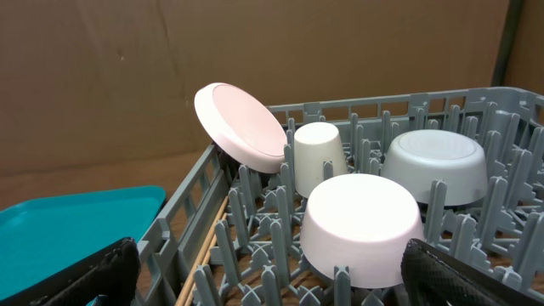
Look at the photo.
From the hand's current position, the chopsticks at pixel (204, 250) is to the left.
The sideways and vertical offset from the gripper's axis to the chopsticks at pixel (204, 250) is 75 millimeters left and 160 millimeters down.
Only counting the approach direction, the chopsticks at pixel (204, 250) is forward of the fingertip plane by 165 millimeters.
